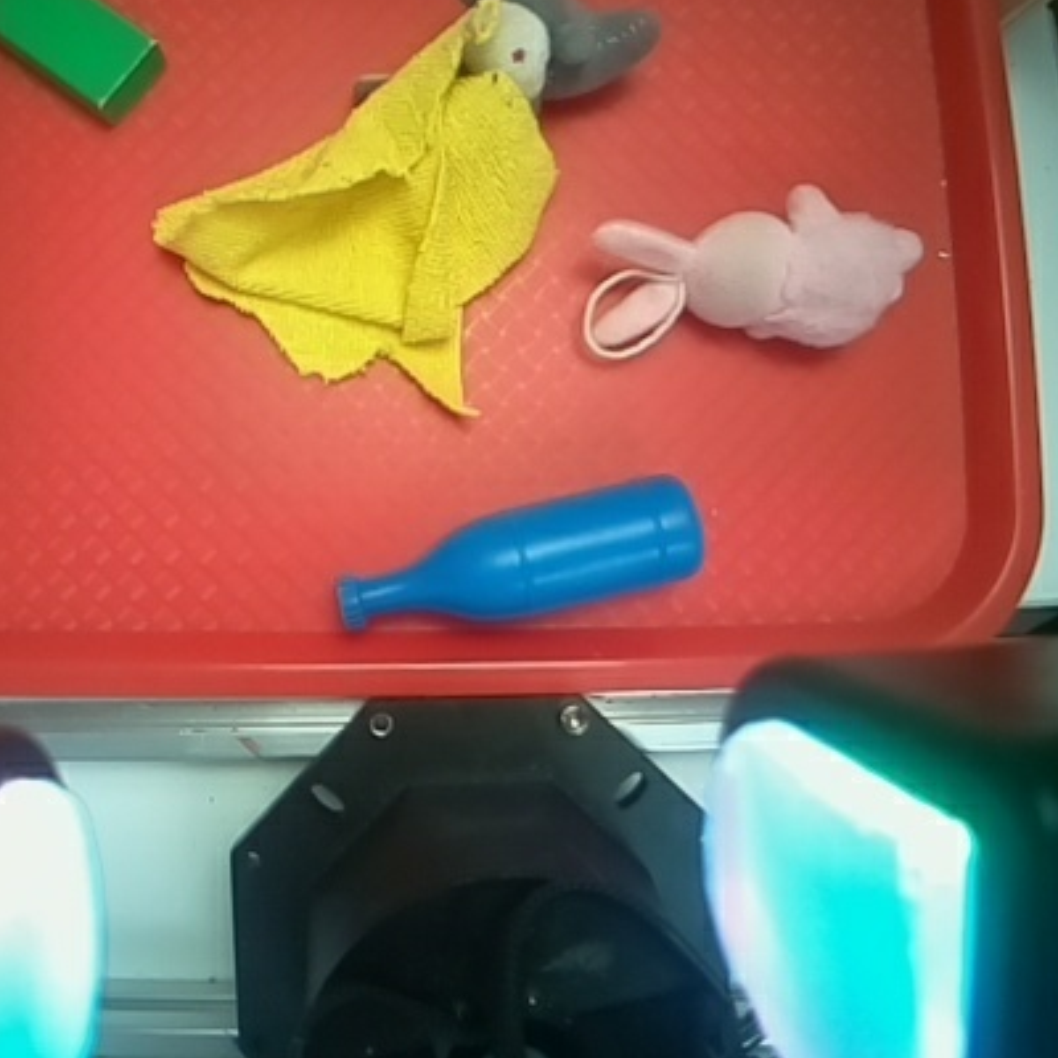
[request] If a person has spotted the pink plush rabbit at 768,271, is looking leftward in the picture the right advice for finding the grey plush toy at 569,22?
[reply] yes
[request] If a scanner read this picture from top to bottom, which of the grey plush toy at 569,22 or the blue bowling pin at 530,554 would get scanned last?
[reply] the blue bowling pin
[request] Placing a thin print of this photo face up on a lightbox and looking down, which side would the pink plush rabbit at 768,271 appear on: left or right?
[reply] right
